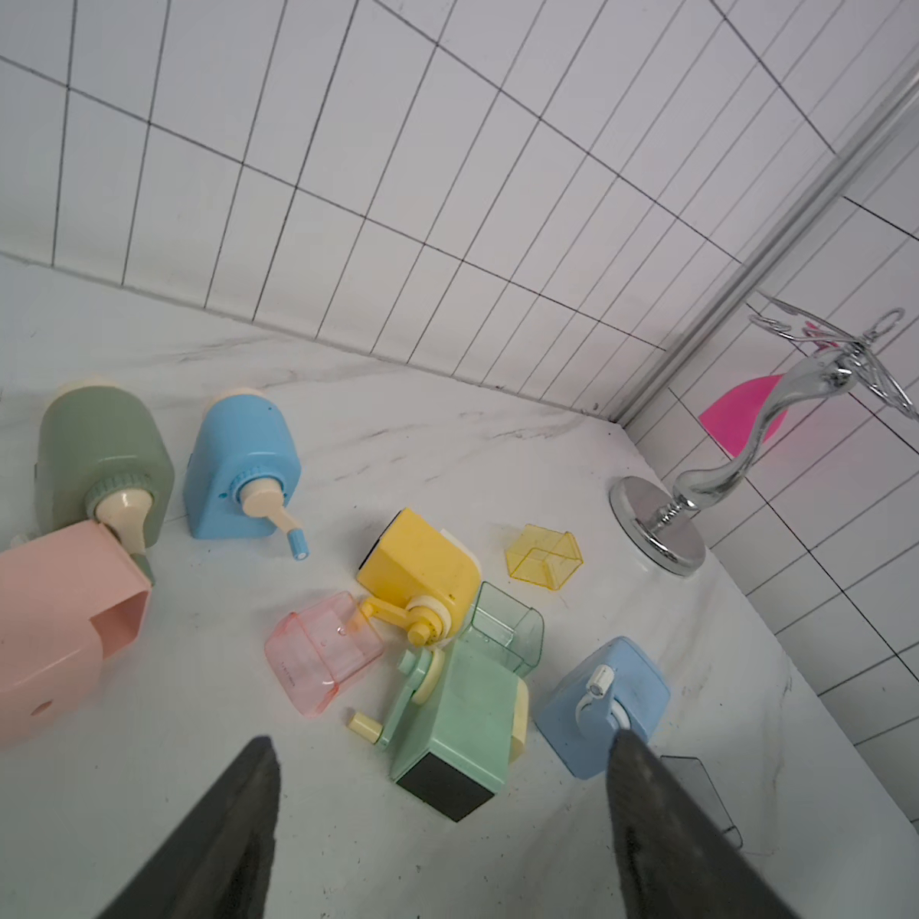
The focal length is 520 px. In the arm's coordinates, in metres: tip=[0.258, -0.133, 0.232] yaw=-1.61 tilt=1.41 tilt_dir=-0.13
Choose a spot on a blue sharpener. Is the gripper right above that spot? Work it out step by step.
Blue sharpener: at (244, 469)
Spot straight below the gripper: below the picture
Gap right in the picture ≈ -0.046 m
Gap up in the picture ≈ 0.205 m
Picture right, in the arm's axes = (cos(yaw), sin(yaw)) = (cos(-1.61), sin(-1.61)) = (-0.039, -0.999)
Picture up, in the arm's axes = (-sin(yaw), cos(yaw)) = (0.999, -0.039)
Move = gap right · picture right + gap up · picture up = -0.046 · (-0.039, -0.999) + 0.205 · (0.999, -0.039) = (0.207, 0.038) m
Goal = tip + move = (0.258, -0.133) + (0.207, 0.038) = (0.465, -0.095) m
Distance to move = √(0.207² + 0.038²) = 0.210 m
Lined up (within 0.02 m)? 0.210 ≥ 0.02, so no
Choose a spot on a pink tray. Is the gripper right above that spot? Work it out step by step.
Pink tray: at (321, 652)
Spot straight below the gripper: below the picture
Gap right in the picture ≈ 0.037 m
Gap up in the picture ≈ 0.139 m
Picture right, in the arm's axes = (cos(yaw), sin(yaw)) = (cos(-1.61), sin(-1.61)) = (-0.039, -0.999)
Picture up, in the arm's axes = (-sin(yaw), cos(yaw)) = (0.999, -0.039)
Move = gap right · picture right + gap up · picture up = 0.037 · (-0.039, -0.999) + 0.139 · (0.999, -0.039) = (0.137, -0.042) m
Goal = tip + move = (0.258, -0.133) + (0.137, -0.042) = (0.395, -0.175) m
Distance to move = √(0.137² + (-0.042)²) = 0.143 m
Lined up (within 0.02 m)? 0.143 ≥ 0.02, so no
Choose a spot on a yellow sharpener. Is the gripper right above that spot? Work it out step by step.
Yellow sharpener: at (419, 571)
Spot straight below the gripper: below the picture
Gap right in the picture ≈ 0.091 m
Gap up in the picture ≈ 0.204 m
Picture right, in the arm's axes = (cos(yaw), sin(yaw)) = (cos(-1.61), sin(-1.61)) = (-0.039, -0.999)
Picture up, in the arm's axes = (-sin(yaw), cos(yaw)) = (0.999, -0.039)
Move = gap right · picture right + gap up · picture up = 0.091 · (-0.039, -0.999) + 0.204 · (0.999, -0.039) = (0.200, -0.099) m
Goal = tip + move = (0.258, -0.133) + (0.200, -0.099) = (0.458, -0.232) m
Distance to move = √(0.200² + (-0.099)²) = 0.223 m
Lined up (within 0.02 m)? 0.223 ≥ 0.02, so no
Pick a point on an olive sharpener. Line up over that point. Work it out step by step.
Olive sharpener: at (102, 453)
Spot straight below the gripper: below the picture
Gap right in the picture ≈ -0.113 m
Gap up in the picture ≈ 0.168 m
Picture right, in the arm's axes = (cos(yaw), sin(yaw)) = (cos(-1.61), sin(-1.61)) = (-0.039, -0.999)
Picture up, in the arm's axes = (-sin(yaw), cos(yaw)) = (0.999, -0.039)
Move = gap right · picture right + gap up · picture up = -0.113 · (-0.039, -0.999) + 0.168 · (0.999, -0.039) = (0.172, 0.106) m
Goal = tip + move = (0.258, -0.133) + (0.172, 0.106) = (0.430, -0.027) m
Distance to move = √(0.172² + 0.106²) = 0.202 m
Already lined up (within 0.02 m)? 0.202 ≥ 0.02, so no
